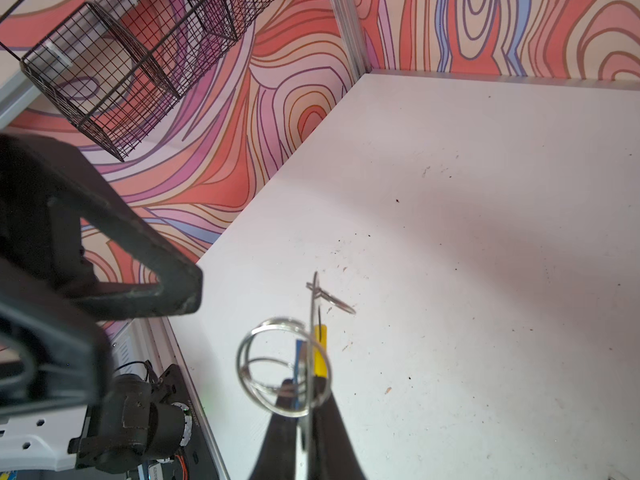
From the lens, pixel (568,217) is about 34 centimeters away.
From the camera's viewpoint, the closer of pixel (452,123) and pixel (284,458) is pixel (284,458).
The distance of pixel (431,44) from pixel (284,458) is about 70 centimeters.
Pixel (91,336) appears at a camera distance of 5 centimeters.
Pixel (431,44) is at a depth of 57 centimeters.
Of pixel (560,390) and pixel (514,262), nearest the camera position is pixel (560,390).
